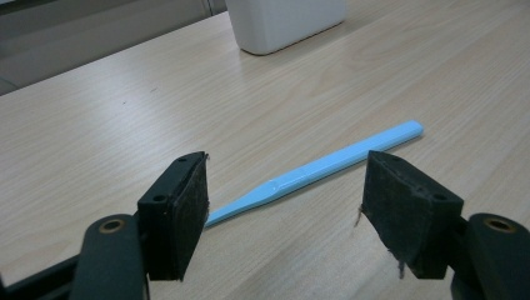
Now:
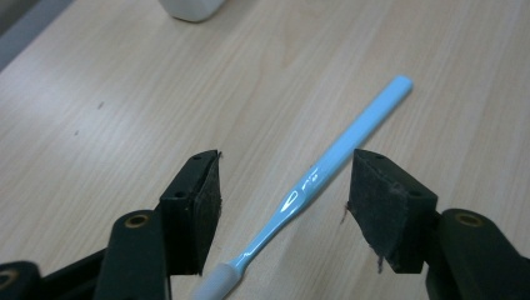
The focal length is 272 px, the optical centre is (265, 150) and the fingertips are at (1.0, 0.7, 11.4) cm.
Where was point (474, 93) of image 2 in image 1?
[487, 154]
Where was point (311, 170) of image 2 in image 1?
[297, 170]
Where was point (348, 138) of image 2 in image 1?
[344, 153]
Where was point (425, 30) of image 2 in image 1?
[453, 97]
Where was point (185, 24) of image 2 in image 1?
[247, 54]
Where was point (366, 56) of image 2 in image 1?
[389, 104]
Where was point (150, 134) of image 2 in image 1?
[165, 122]
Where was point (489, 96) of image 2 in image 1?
[503, 160]
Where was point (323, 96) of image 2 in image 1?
[335, 122]
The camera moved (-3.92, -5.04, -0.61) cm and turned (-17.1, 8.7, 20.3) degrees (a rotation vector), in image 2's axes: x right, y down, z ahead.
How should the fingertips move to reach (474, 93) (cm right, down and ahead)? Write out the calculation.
In image 1: (487, 154)
Lens distortion: small
Corrected for the turn = (487, 154) rotated by (17.1, -8.7, -20.3) degrees = (414, 6)
Shift in y = 6 - 93 = -87 px
Pixels from centre = 6 - 150 = -144 px
Depth = (focal length * move down - pixels from centre * move ahead) / shift = (272 * (-5.04) - (-144) * (-0.61)) / (-87) = (-1370.88 - 87.84) / (-87) = -1458.72 / (-87) = 16.8 cm
Right of the camera ≈ 13.1 cm
Down from the camera ≈ -3.6 cm
From the fingertips = (right, down, depth) - fingertips = (13.1, -3.6, 16.8) - (1.0, 0.7, 11.4) = (12.1, -4.3, 5.4) cm
Between the fingers? no
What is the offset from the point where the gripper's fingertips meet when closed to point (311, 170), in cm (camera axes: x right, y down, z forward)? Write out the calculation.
In image 1: (297, 170)
Lens distortion: small
Corrected for the turn = (297, 170) rotated by (17.1, -8.7, -20.3) degrees = (247, 84)
Shift in y = 84 - 170 = -86 px
Pixels from centre = 84 - 150 = -66 px
Depth = (focal length * move down - pixels from centre * move ahead) / shift = (272 * (-5.04) - (-66) * (-0.61)) / (-86) = (-1370.88 - 40.26) / (-86) = -1411.14 / (-86) = 16.4 cm
Right of the camera = (x - centre x) * depth / focal length = (311 - 265) * 16.4 / 272 = 2.8 cm
Down from the camera = (y - centre y) * depth / focal length = (170 - 150) * 16.4 / 272 = 1.2 cm
From the fingertips = (right, down, depth) - fingertips = (2.8, 1.2, 16.4) - (1.0, 0.7, 11.4) = (1.8, 0.5, 5.0) cm
Between the fingers? no
